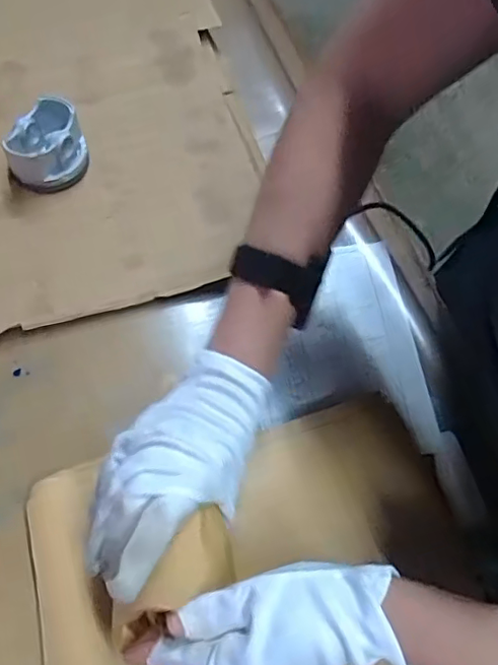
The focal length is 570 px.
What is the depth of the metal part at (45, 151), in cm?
56.6
